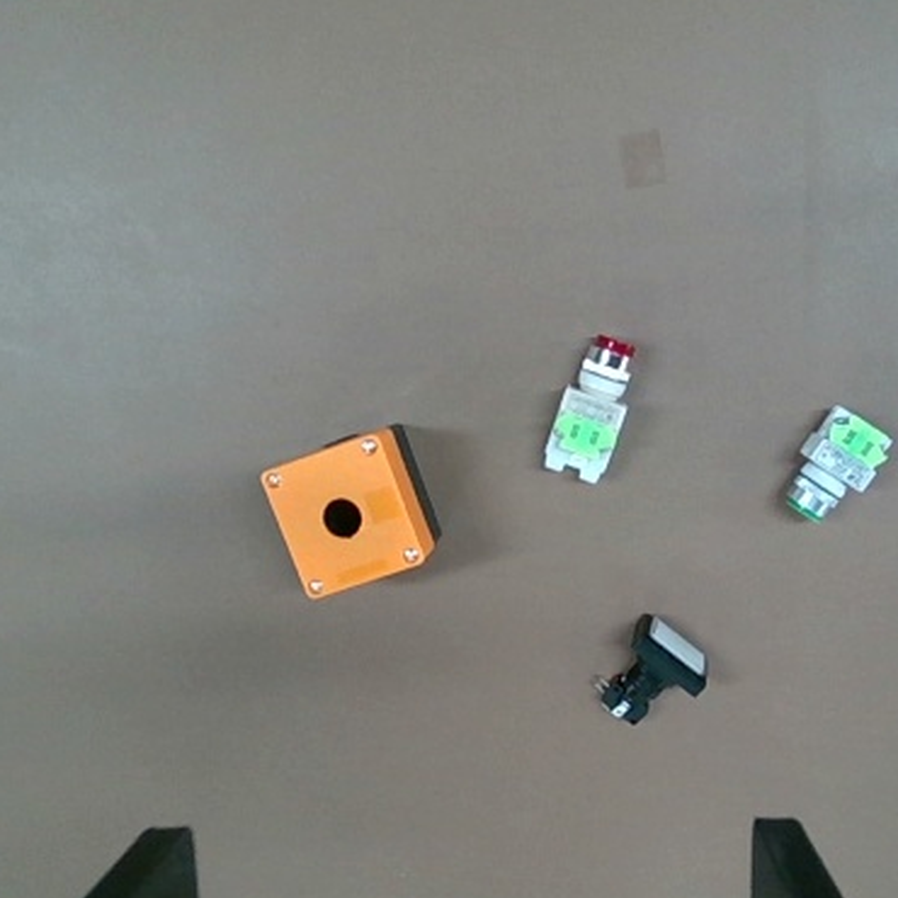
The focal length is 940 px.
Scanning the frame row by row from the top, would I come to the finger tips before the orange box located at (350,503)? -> No
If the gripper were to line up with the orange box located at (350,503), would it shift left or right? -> Left
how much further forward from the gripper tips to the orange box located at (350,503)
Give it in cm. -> 36.1 cm
